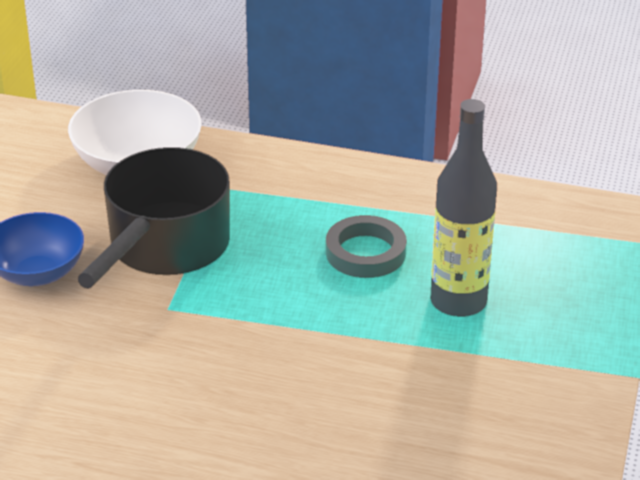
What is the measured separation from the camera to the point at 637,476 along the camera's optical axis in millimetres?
3102

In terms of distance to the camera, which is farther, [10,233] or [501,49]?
[501,49]

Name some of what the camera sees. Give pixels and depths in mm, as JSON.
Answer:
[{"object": "bowl", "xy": [38, 248], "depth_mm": 2165}, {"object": "bottle", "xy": [464, 221], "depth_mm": 1969}]

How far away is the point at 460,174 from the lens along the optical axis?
6.380 feet

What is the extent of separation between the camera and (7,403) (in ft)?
6.338

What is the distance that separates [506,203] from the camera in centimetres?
226.3

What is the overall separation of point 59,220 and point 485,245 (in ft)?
1.921

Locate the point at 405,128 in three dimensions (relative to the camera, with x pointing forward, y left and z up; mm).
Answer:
(3612, -195, 254)

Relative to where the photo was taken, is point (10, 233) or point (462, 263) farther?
point (10, 233)

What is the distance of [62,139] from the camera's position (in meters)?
2.390

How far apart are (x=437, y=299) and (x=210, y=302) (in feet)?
0.977

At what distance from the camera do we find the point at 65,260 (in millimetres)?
2144

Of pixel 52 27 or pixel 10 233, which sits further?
pixel 52 27

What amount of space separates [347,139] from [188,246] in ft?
5.261

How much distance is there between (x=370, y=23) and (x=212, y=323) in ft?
5.105

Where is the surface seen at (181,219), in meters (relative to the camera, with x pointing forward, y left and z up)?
(2.075, 0.181, 0.027)

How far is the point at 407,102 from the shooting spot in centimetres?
356.9

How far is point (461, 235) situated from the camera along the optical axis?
1.983 m
